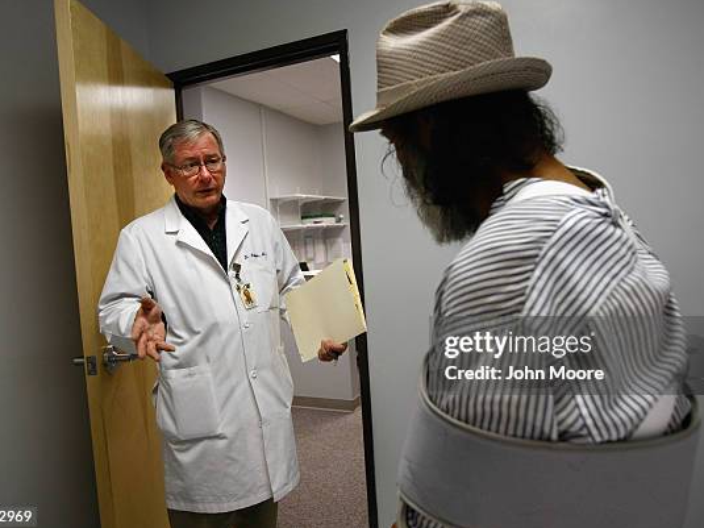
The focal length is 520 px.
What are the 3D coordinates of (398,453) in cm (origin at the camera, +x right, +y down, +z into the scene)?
(17, 70, 192)

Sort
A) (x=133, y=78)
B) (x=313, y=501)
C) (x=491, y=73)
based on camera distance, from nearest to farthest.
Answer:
(x=491, y=73), (x=133, y=78), (x=313, y=501)

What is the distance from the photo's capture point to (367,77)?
1.89 meters

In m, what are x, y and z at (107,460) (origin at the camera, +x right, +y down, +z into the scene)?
(-0.72, 0.58, 1.54)

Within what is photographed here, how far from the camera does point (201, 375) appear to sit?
1.48m

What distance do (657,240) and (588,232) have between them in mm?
1264

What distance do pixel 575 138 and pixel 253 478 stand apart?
1.43 metres

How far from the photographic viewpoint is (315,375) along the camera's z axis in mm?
4163

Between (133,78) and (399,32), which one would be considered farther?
(133,78)

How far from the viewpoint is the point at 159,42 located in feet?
7.55

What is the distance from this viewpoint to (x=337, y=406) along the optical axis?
4.10m

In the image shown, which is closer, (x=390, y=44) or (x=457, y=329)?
(x=457, y=329)

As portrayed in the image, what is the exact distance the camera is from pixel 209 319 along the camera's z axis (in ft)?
4.94

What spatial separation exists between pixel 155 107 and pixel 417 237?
3.80 feet

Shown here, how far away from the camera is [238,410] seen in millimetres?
1505

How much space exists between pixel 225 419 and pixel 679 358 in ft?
3.93

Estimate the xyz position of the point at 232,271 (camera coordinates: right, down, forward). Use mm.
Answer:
(-362, 24, 1585)

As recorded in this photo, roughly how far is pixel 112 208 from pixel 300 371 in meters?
2.79

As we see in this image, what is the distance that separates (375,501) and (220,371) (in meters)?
0.89

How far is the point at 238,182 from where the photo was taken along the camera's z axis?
4135 millimetres

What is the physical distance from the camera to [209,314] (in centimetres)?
151

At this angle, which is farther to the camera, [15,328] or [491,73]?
[15,328]

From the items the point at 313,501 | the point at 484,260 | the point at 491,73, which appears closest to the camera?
the point at 484,260
